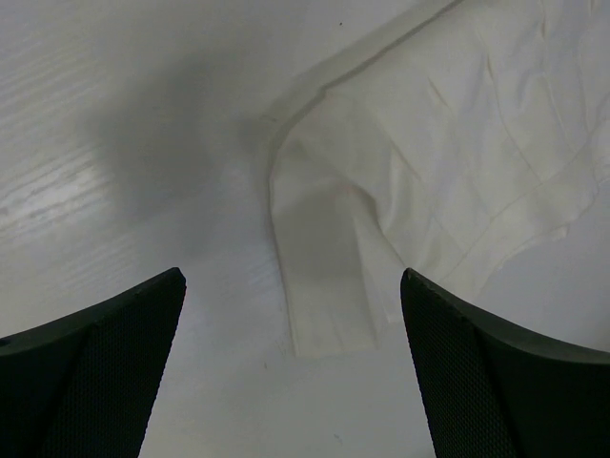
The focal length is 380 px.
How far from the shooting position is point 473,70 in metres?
0.224

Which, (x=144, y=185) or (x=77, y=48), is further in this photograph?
(x=144, y=185)

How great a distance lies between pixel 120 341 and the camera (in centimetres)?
9.8

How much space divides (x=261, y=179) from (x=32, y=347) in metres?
0.155

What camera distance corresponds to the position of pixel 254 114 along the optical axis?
0.202m

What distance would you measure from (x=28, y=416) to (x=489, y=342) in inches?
3.53

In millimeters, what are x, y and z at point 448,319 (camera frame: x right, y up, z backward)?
(38, -23, -98)

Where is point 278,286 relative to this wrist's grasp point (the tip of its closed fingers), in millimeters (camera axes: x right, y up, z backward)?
(-11, -18, -91)

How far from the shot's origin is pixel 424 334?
117 millimetres

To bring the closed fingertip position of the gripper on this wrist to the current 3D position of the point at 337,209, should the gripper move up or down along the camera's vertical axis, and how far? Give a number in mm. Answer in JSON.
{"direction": "up", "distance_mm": 31}

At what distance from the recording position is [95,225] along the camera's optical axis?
0.192 meters

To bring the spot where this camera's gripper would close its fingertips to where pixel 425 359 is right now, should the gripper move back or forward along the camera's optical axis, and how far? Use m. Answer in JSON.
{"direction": "back", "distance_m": 0.033}

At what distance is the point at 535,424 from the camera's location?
0.063 m

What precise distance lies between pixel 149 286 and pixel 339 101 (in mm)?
151

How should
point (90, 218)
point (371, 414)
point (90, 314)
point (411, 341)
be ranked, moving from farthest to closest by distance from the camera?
point (371, 414) → point (90, 218) → point (411, 341) → point (90, 314)

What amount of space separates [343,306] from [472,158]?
0.136 metres

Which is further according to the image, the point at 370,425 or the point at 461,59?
the point at 370,425

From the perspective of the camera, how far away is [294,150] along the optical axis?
0.216 metres

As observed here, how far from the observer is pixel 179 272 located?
14.4 cm

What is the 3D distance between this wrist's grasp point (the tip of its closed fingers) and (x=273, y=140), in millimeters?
92

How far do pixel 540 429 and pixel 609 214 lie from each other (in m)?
0.364

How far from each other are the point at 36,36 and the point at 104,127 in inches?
1.71

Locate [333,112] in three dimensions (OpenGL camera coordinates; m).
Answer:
(0.016, 0.070, -0.217)

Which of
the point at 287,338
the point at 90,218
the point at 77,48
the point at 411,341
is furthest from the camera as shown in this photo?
the point at 287,338

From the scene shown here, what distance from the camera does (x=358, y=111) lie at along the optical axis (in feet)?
0.727

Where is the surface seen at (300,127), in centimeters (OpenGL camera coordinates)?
(-0.2, 6.0, -21.4)

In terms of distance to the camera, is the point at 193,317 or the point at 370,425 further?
the point at 370,425
